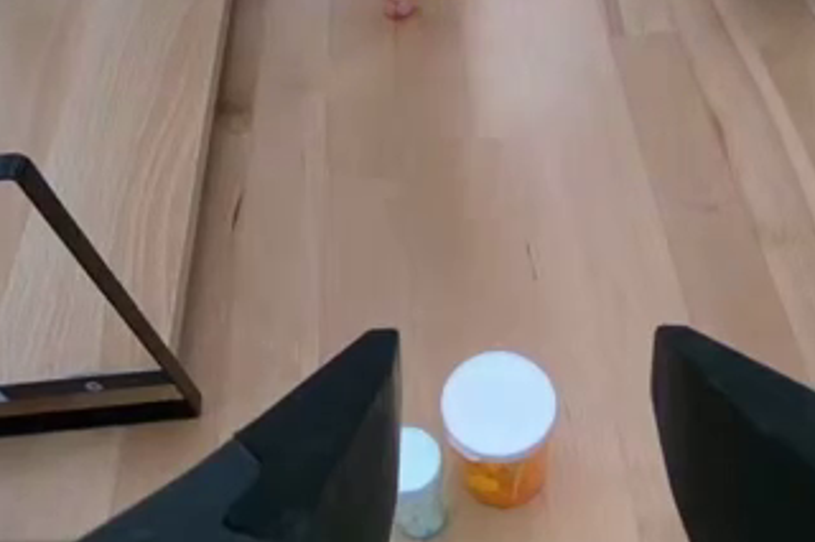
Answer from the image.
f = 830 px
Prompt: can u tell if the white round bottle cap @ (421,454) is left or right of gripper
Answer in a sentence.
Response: With the gripper as reference, the white round bottle cap @ (421,454) sits to the left.

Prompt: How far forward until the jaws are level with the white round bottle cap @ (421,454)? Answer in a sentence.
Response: The along-axis distance from the fingertips to the white round bottle cap @ (421,454) works out to 17.0 cm.

